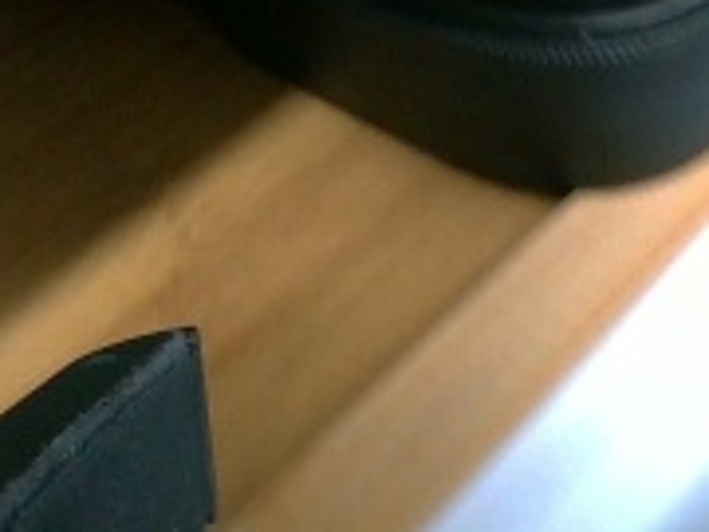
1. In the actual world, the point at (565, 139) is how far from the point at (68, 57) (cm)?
about 10.3 centimetres
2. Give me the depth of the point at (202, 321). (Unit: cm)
about 15.3 centimetres
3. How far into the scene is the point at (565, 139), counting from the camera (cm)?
about 14.1 centimetres
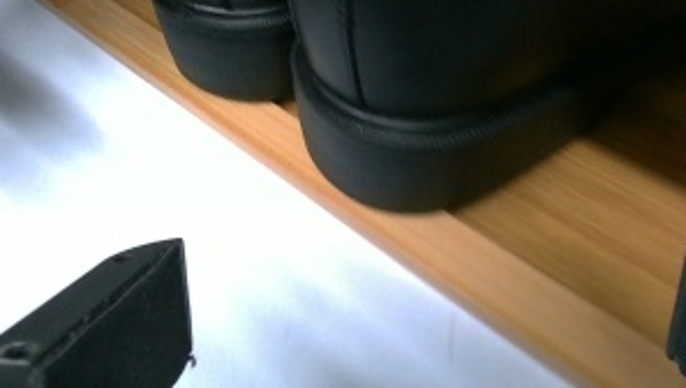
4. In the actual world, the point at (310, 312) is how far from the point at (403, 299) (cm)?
about 2.9 centimetres
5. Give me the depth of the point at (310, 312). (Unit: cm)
about 15.3 centimetres
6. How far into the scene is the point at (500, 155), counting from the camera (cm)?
about 14.8 centimetres
